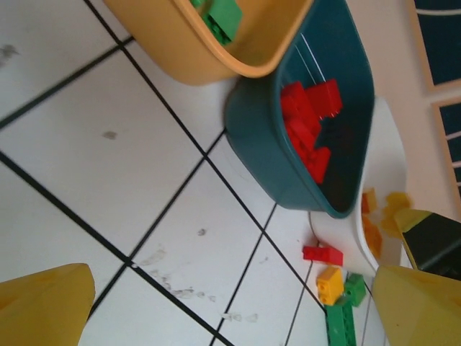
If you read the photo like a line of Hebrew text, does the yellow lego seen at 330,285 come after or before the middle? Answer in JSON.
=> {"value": "before"}
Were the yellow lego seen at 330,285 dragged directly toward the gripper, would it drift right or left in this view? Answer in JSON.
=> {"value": "left"}
